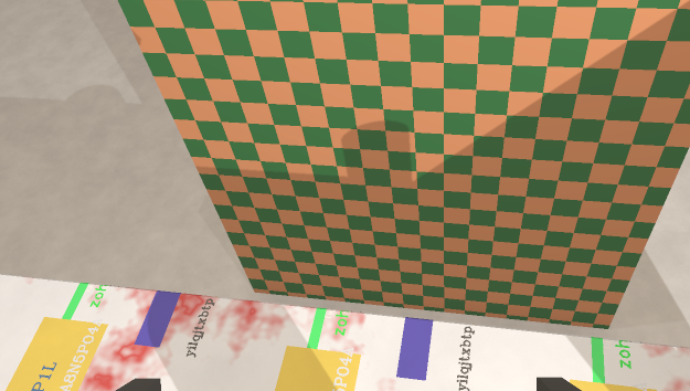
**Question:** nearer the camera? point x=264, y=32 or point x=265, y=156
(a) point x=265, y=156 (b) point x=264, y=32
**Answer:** b

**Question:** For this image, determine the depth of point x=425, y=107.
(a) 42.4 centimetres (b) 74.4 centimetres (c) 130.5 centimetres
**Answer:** b

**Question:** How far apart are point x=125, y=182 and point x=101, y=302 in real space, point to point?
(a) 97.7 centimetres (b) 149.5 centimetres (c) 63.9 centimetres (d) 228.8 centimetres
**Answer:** a

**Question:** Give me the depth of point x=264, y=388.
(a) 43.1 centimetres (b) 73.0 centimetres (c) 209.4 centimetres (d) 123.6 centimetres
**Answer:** a

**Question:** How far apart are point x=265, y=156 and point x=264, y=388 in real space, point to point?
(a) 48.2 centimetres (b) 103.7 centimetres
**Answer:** a

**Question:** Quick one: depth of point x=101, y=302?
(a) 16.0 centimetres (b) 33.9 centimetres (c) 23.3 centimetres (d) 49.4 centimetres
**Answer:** d

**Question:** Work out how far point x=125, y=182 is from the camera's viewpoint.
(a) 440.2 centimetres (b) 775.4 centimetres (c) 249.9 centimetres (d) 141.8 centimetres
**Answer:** d

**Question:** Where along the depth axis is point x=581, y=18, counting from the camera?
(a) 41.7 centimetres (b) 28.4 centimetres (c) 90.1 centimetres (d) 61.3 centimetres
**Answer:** d

